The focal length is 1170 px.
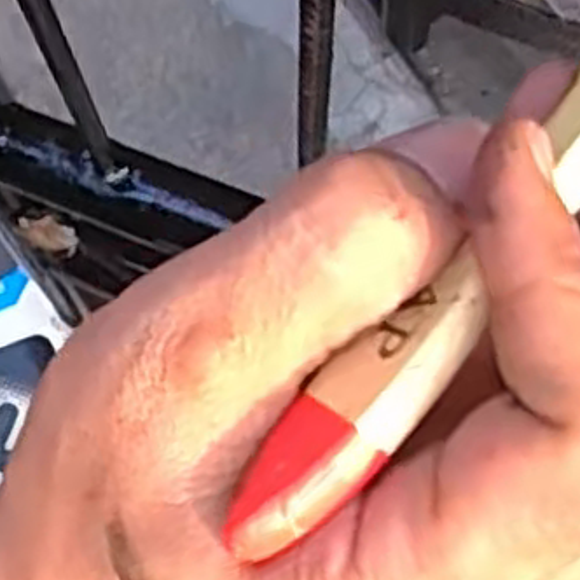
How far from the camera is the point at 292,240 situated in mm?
154

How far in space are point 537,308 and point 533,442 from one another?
0.055ft

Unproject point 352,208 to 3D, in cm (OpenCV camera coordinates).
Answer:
(0.8, -1.1, 15.3)

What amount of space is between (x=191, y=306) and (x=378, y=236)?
0.03 m

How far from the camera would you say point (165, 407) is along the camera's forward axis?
0.528ft

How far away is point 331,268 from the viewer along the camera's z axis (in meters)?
0.15

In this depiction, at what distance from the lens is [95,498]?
0.17 metres

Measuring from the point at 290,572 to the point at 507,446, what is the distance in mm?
34

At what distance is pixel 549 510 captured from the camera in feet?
0.47

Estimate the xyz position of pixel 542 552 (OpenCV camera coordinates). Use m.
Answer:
(0.032, 0.033, 0.145)

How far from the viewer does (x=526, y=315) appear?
14.7cm

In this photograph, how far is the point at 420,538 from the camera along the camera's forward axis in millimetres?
148

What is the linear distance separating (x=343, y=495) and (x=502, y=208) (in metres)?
0.04

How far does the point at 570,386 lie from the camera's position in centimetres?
14.3

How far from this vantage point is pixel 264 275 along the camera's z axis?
15.5 centimetres

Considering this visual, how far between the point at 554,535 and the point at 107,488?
0.204 feet

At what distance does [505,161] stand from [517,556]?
0.166 ft

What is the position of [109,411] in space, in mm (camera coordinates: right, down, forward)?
(-25, 17, 165)
